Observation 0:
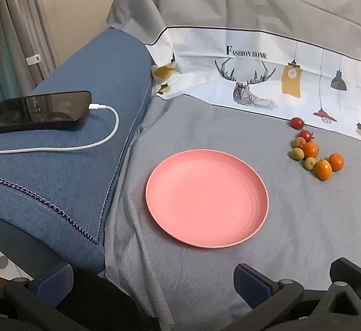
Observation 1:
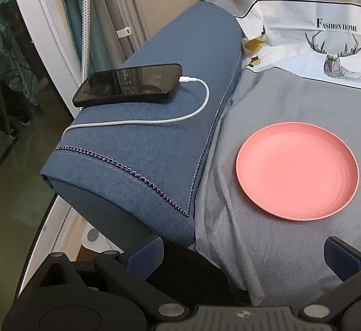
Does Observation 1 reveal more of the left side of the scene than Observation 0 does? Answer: yes
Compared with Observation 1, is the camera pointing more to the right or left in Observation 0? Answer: right
